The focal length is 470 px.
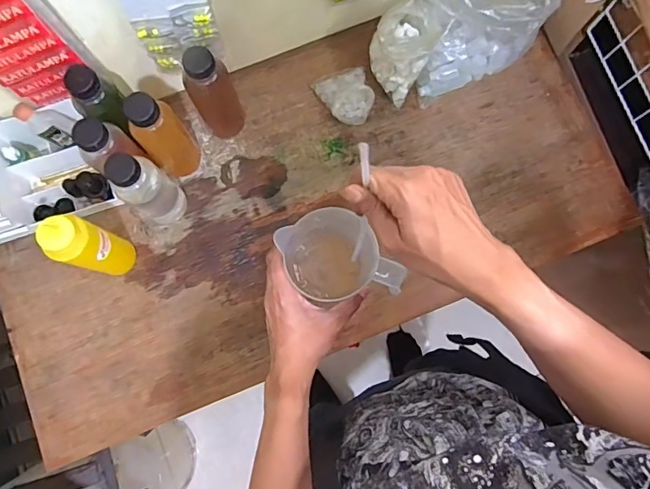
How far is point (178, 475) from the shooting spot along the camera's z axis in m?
1.362

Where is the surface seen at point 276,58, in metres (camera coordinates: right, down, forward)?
(-0.084, -0.321, 0.810)

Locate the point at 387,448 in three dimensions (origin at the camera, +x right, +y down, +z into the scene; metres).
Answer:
(0.056, 0.183, 0.425)

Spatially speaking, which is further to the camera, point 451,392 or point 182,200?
point 182,200

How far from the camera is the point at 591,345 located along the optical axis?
373 mm

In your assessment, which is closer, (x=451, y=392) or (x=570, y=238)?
(x=451, y=392)

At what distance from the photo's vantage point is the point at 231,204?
2.498ft

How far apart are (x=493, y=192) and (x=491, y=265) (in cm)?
43.4

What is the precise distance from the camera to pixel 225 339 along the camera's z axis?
2.382 ft

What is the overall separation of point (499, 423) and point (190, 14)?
1.899 ft

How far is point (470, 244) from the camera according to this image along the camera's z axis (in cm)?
37.2

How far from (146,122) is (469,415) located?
1.638ft

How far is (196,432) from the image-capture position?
1401 millimetres

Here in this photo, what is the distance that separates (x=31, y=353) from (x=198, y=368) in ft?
0.854

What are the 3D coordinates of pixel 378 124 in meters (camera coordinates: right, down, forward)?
(0.088, -0.200, 0.785)

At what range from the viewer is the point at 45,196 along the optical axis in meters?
0.742

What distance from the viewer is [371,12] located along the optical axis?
77.0 centimetres

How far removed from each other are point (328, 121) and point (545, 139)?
14.09 inches

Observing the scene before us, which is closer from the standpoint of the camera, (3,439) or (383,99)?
(383,99)

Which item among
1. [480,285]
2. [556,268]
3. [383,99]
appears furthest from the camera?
[556,268]

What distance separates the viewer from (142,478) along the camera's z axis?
1185 mm

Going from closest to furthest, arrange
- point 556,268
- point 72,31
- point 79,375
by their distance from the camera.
1. point 72,31
2. point 79,375
3. point 556,268

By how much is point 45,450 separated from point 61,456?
0.95 inches
